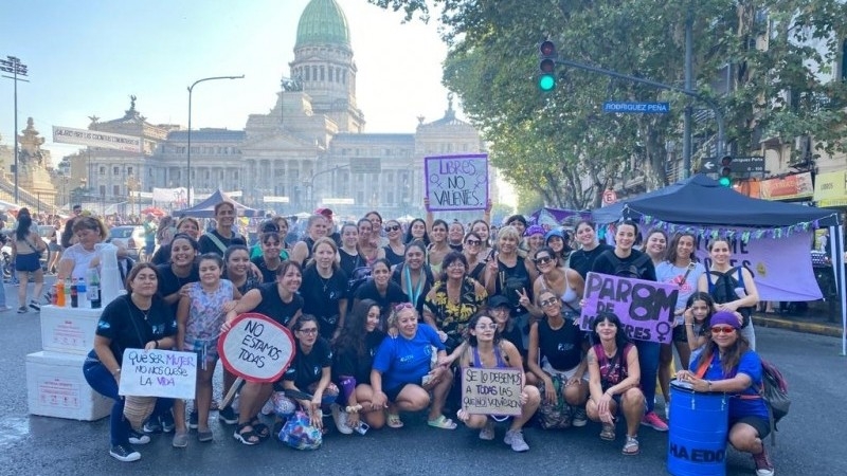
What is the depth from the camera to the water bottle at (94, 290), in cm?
557.4
